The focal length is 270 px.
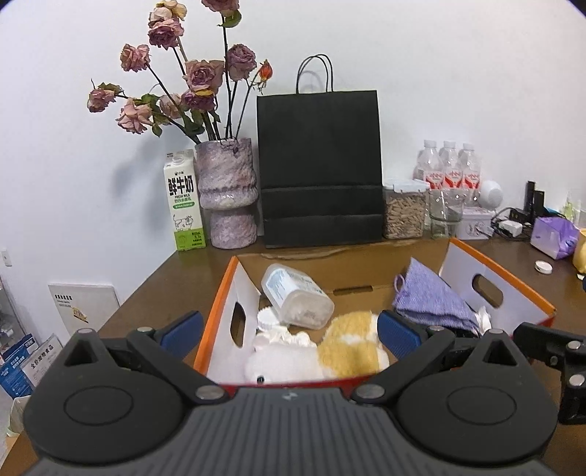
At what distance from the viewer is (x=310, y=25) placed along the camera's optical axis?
534mm

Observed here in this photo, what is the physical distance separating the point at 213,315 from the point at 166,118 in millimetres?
460

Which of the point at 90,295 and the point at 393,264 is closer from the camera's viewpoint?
the point at 393,264

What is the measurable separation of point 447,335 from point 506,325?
0.259 m

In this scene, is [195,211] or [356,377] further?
[195,211]

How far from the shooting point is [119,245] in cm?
76.5

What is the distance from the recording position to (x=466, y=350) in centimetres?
7.8

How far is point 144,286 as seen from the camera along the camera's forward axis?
0.468 meters

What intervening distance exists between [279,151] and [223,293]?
0.370 meters

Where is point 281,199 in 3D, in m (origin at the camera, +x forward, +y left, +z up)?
(0.581, 0.020, 0.098)

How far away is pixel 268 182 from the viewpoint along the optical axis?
0.572m

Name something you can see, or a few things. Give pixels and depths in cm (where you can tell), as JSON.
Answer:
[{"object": "white-and-yellow plush toy", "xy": [329, 351], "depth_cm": 20.7}, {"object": "clear plastic canister", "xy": [297, 300]}]

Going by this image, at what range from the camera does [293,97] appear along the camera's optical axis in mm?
519

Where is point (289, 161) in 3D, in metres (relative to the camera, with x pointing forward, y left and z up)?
(0.558, 0.004, 0.175)

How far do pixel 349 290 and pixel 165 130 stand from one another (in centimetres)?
62.4

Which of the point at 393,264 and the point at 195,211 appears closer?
the point at 393,264

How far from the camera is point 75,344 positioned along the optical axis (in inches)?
2.71

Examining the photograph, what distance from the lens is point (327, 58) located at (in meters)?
0.561
